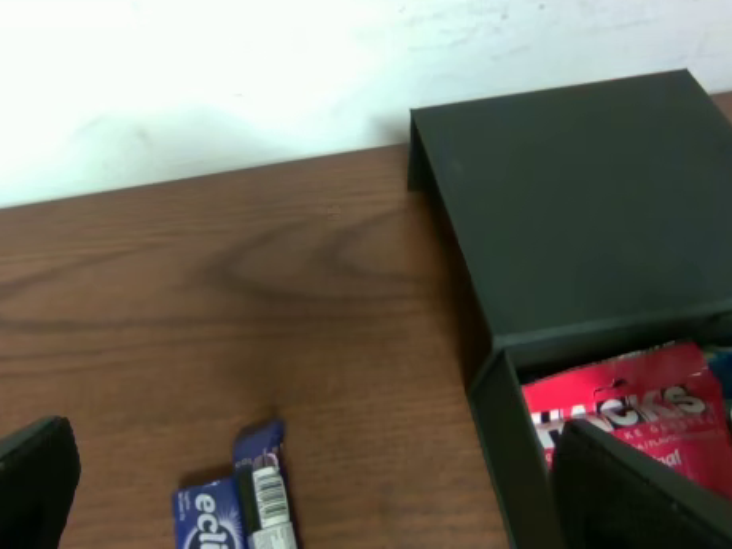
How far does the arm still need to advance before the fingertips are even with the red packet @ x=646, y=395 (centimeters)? 14.3 centimeters.
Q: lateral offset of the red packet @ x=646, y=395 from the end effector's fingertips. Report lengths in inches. 7.1 inches to the right.
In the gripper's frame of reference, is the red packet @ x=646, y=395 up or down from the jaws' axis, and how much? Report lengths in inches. 4.3 inches down.
